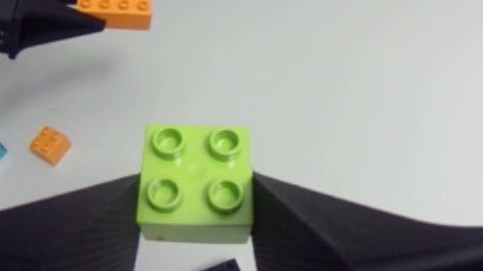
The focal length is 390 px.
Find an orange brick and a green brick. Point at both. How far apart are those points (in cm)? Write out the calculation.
Orange brick: at (119, 5), depth ≈ 31.4 cm
Green brick: at (194, 204), depth ≈ 10.1 cm
Difference across the image ≈ 11.7 cm
Depth difference = 31.4 - 10.1 = 21.3 cm
Straight-line distance = sqrt(difference across the image^2 + depth difference^2) = sqrt(11.7^2 + 21.3^2) = 24.3 cm
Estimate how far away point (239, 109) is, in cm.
39.9
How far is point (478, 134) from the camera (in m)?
0.324
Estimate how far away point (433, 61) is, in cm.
40.3
